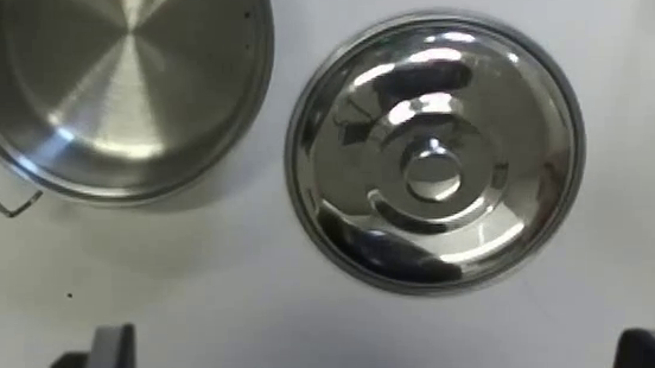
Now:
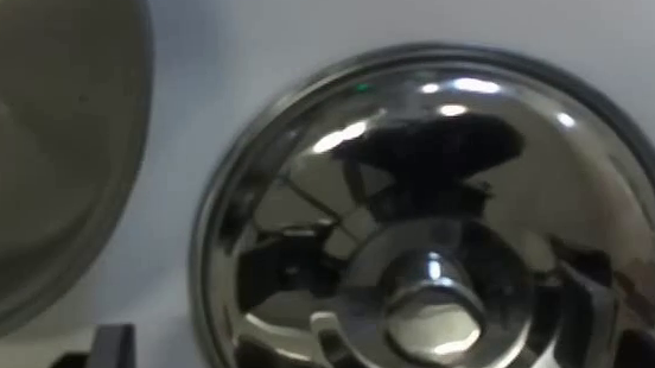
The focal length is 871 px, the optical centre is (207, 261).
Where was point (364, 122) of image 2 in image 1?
[388, 63]
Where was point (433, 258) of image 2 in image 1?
[434, 138]
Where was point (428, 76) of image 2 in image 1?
[428, 31]
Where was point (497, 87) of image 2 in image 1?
[471, 37]
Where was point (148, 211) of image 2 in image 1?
[257, 123]
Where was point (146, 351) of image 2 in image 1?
[256, 213]
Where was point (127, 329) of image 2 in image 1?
on the gripper
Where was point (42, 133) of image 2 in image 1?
[192, 77]
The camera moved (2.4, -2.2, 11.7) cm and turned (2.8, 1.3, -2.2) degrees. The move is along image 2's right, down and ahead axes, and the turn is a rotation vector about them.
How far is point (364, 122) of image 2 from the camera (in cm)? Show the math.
Match in image 1: (388, 63)
Lens distortion: small
With the camera's turn undone = (388, 63) rotated by (-2.8, -1.3, 2.2) degrees = (372, 115)
Disparity in x = 372 - 364 = 8 px, too small to triangulate
Depth: about 16.6 cm
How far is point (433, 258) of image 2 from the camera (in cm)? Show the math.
Match in image 1: (434, 138)
Lens distortion: small
With the camera's turn undone = (434, 138) rotated by (-2.8, -1.3, 2.2) degrees = (416, 190)
Disparity in y = 190 - 258 = -68 px
Pixels from centre = 190 - 261 = -71 px
Depth = (focal length * move down - pixels from centre * move ahead) / disparity = (871 * (-2.2) - (-71) * 11.7) / (-68) = (-1916.2 - (-830.7)) / (-68) = -1085.5 / (-68) = 16.0 cm
